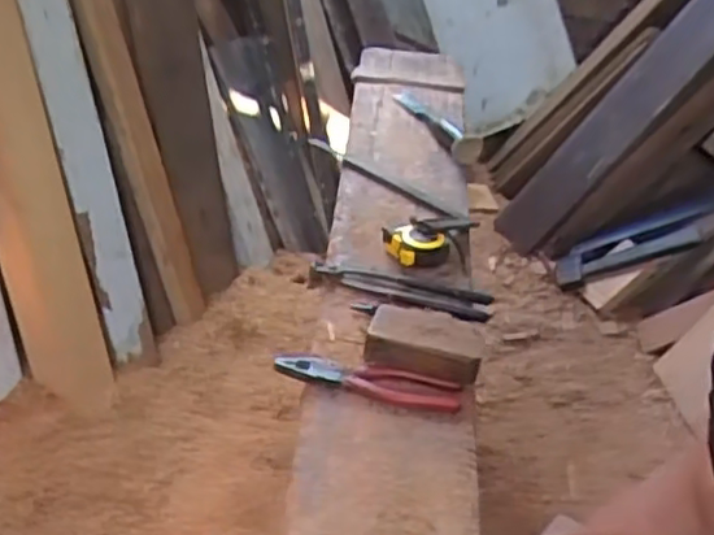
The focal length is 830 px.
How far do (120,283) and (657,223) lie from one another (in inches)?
48.55

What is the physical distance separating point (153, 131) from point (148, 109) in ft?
0.120

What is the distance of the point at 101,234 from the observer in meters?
1.230

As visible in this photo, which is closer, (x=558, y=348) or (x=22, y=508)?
(x=22, y=508)

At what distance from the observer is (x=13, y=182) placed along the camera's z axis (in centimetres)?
109.6

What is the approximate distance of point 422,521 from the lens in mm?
748

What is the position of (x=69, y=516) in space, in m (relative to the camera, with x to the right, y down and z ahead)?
(-0.387, 0.334, 1.115)

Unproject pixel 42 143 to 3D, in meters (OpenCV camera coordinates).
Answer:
(-0.421, -0.166, 1.099)

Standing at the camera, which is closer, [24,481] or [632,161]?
[24,481]

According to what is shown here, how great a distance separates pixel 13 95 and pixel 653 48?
4.989ft

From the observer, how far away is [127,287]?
129.8 cm

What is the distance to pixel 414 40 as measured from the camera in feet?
6.487

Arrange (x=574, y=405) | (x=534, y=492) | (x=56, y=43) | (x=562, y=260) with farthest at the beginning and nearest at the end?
(x=562, y=260), (x=574, y=405), (x=534, y=492), (x=56, y=43)

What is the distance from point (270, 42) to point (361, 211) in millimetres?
615

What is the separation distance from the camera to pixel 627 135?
1.983m

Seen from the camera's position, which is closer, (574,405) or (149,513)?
(149,513)

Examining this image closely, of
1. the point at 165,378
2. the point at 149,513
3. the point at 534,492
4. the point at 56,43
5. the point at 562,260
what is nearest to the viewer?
the point at 56,43

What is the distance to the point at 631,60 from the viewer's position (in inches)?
82.64

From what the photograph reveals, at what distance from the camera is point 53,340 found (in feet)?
3.954

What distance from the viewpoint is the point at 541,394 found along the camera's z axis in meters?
1.712

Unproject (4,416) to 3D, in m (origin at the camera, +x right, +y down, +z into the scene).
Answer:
(-0.484, 0.204, 1.135)

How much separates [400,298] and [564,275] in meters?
1.065

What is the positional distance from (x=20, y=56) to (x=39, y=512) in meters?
0.591
